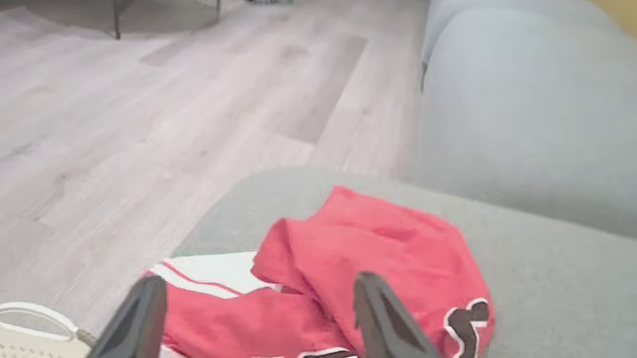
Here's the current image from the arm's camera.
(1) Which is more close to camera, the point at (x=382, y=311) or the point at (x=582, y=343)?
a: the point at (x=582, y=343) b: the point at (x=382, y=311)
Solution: b
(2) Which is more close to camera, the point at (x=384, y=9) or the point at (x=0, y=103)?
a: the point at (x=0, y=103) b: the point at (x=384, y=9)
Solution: a
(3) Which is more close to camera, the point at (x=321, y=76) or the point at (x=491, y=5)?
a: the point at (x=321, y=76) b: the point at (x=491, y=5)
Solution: b
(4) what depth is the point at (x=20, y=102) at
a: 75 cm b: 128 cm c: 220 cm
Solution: b
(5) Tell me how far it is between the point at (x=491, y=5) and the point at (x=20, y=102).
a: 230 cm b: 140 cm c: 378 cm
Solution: b
